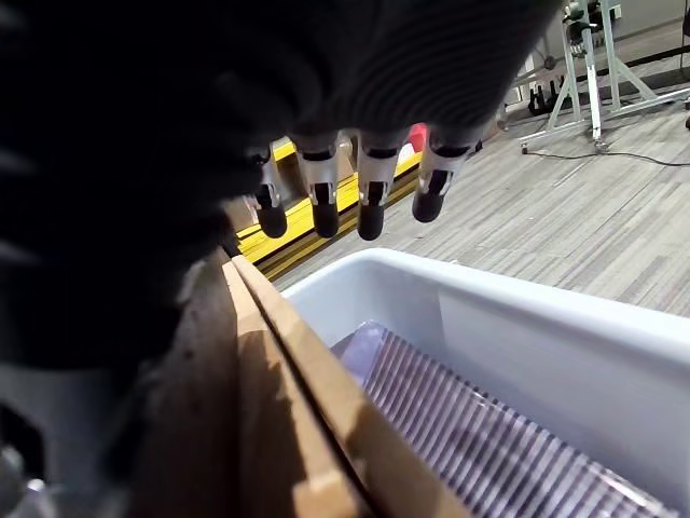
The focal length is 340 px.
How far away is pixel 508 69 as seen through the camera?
91 millimetres

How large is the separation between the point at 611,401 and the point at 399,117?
0.711 ft

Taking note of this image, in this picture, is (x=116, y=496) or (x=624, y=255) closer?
(x=116, y=496)

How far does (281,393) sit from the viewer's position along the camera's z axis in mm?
120

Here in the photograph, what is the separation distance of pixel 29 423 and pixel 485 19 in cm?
12.9

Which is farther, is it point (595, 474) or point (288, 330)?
point (595, 474)

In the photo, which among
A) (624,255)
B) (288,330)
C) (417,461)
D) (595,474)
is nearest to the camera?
(417,461)

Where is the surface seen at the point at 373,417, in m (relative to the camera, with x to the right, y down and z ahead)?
(0.013, 0.042, 0.100)

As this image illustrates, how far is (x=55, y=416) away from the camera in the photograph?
0.226 feet

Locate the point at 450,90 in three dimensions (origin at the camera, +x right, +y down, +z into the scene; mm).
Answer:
(32, -49, 91)

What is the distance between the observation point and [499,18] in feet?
0.252

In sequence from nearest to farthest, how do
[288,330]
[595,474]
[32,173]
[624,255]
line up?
[32,173], [288,330], [595,474], [624,255]

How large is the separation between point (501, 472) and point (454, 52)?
274 mm

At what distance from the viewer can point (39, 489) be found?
6.6 centimetres

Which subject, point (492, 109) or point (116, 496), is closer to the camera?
point (116, 496)

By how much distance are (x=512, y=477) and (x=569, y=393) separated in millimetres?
74

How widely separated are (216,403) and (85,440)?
0.118 feet

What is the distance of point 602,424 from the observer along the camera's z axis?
212 mm

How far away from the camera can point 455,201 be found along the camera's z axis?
7.066 ft

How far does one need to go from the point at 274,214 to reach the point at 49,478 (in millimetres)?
146

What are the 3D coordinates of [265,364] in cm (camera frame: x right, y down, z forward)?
(-2.5, 3.6, 13.8)

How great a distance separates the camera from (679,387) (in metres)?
0.167

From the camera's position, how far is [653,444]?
187 mm
